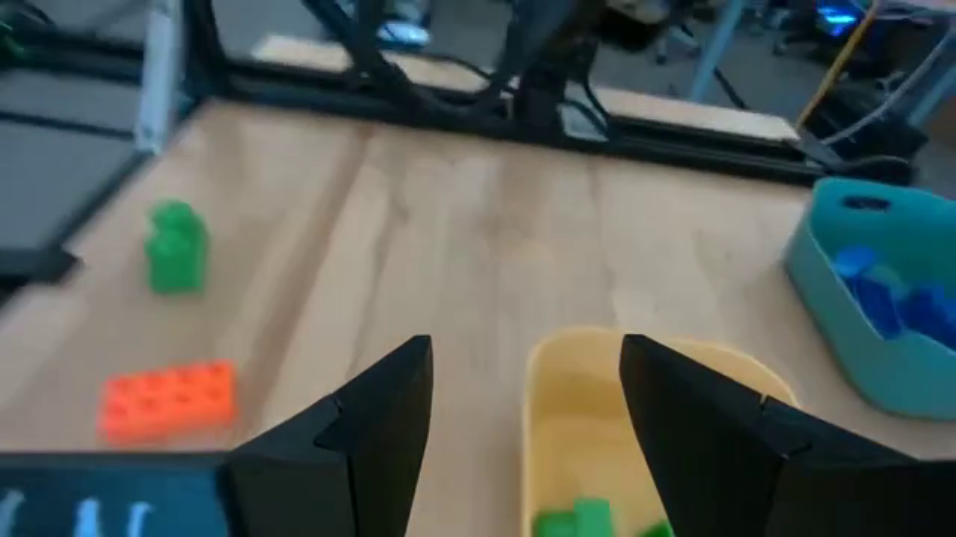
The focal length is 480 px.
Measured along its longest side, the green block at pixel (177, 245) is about 67 millimeters.
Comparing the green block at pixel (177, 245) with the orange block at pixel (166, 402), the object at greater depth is the green block.
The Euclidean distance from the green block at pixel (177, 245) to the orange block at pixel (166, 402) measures 110 millimeters.
